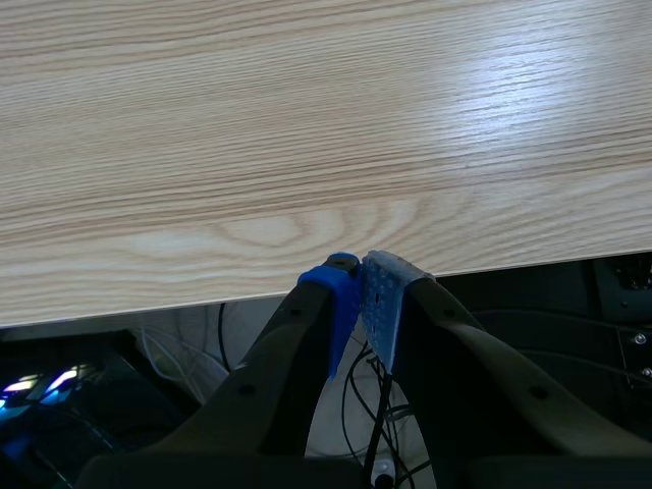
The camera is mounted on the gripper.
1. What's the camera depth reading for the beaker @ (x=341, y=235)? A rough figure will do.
not in this picture
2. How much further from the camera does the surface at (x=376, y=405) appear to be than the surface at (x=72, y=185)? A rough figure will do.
approx. 68 cm
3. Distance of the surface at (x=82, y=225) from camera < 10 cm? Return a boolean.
false
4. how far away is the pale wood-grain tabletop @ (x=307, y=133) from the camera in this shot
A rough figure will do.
approx. 18 cm
